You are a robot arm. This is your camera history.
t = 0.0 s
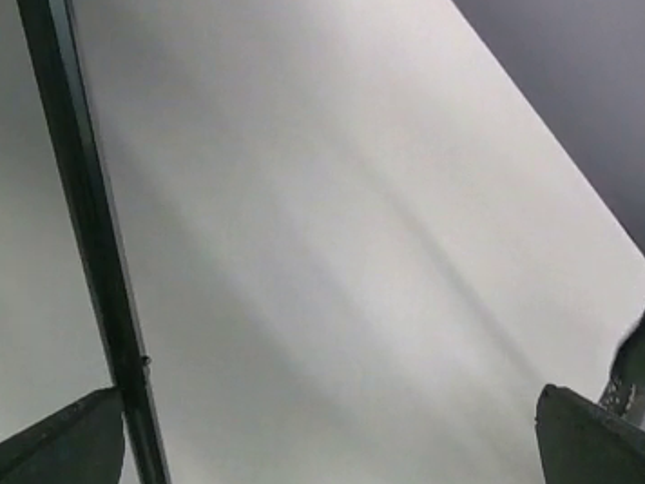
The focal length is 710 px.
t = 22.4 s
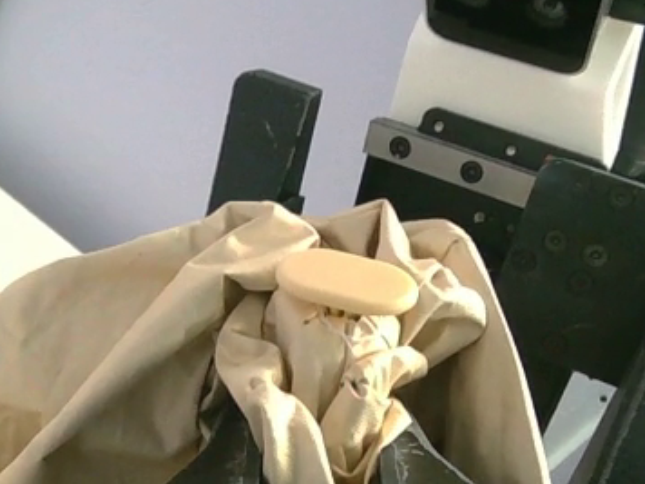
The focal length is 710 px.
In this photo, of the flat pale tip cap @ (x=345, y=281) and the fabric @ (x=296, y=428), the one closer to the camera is the fabric.
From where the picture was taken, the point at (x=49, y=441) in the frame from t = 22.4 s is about 14.1 centimeters away.
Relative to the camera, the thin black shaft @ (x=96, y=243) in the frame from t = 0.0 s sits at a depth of 12.0 centimeters.
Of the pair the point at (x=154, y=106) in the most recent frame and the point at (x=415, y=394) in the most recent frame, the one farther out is the point at (x=154, y=106) in the most recent frame.
